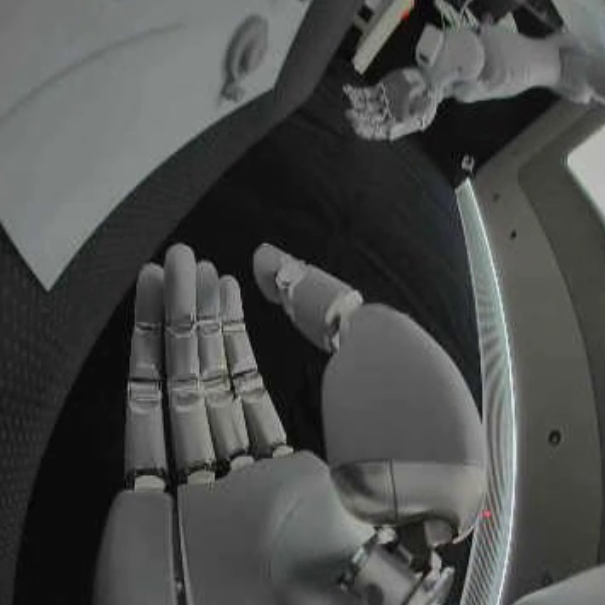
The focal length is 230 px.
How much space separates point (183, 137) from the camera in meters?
0.18

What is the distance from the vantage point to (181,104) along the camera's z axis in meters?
0.15

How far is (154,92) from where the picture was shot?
11.5 cm

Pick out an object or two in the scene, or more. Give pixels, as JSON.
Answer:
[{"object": "board", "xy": [80, 103]}]

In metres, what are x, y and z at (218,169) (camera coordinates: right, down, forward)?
(-0.127, -0.167, 0.319)

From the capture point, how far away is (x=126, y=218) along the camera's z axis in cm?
16.5

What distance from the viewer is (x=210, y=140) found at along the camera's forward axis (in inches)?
9.51

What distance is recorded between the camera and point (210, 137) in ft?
0.78

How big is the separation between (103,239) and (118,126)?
0.08 m

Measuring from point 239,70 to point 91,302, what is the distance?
0.23 metres

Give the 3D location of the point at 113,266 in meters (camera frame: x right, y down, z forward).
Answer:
(-0.182, -0.031, 0.175)

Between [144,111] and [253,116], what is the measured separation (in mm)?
246

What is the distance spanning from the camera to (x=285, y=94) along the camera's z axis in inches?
15.56

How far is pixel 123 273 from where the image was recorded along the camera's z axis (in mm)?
198

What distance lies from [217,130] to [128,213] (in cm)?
14.1
